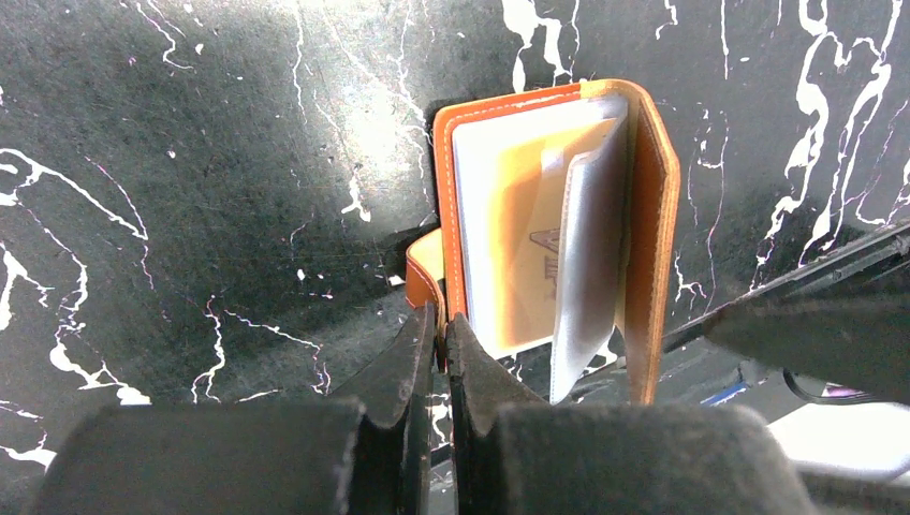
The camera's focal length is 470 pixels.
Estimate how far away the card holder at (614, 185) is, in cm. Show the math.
Actual size: about 10.2 cm
Opposite edges: (529, 347), (558, 87)
Size in pixels = sqrt((558 - 529)^2 + (347 - 87)^2) = 262 px
Distance from the camera = focal length * actual size / size in pixels = 470 * 10.2 / 262 = 18.3 cm
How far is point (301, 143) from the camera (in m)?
0.14
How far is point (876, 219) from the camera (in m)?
0.28
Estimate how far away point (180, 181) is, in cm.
13.2
